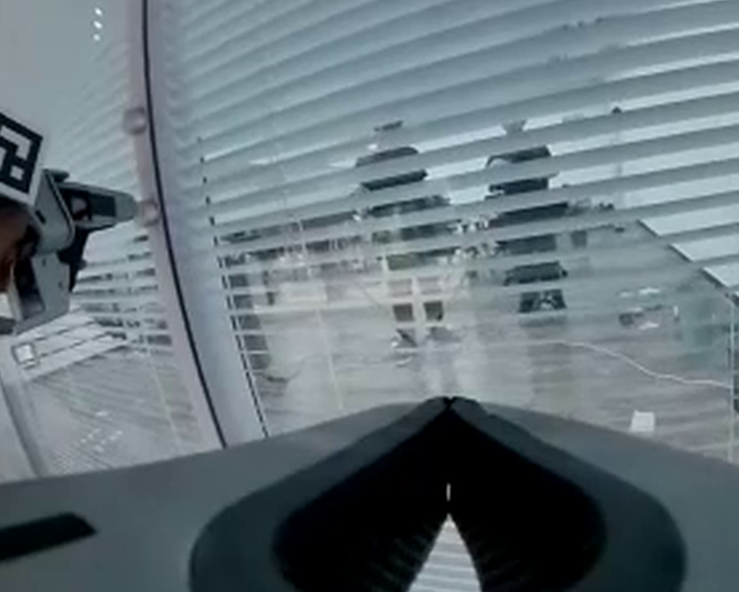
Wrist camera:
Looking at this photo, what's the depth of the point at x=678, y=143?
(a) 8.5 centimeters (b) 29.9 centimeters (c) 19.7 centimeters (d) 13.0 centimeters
(c) 19.7 centimeters
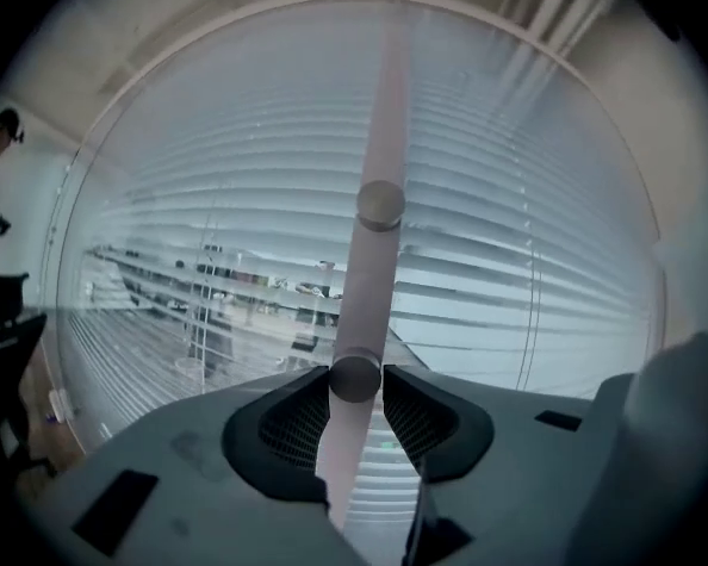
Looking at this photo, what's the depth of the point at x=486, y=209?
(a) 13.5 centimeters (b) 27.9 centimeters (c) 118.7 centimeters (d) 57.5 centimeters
(a) 13.5 centimeters
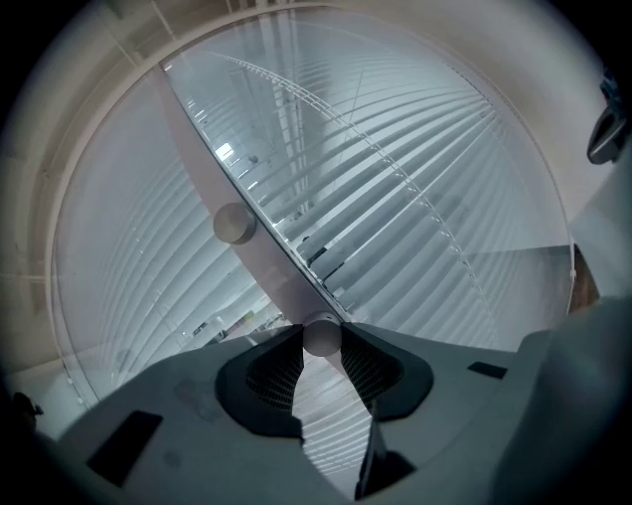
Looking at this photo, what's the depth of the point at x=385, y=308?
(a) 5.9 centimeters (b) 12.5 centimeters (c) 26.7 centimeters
(b) 12.5 centimeters
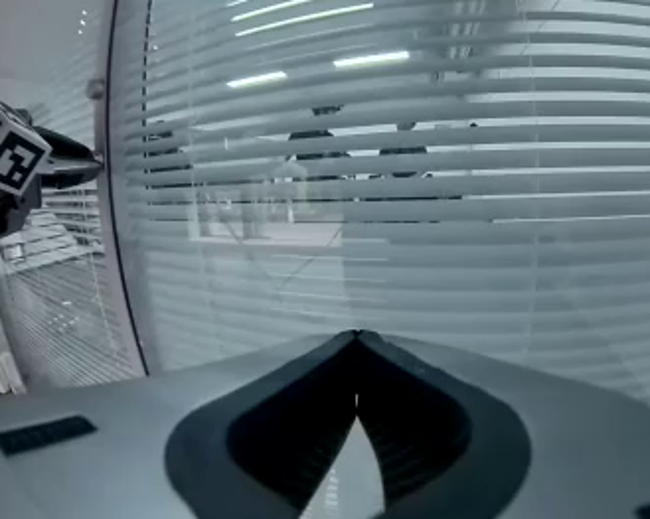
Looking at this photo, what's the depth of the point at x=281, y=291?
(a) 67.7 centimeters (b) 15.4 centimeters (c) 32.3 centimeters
(c) 32.3 centimeters
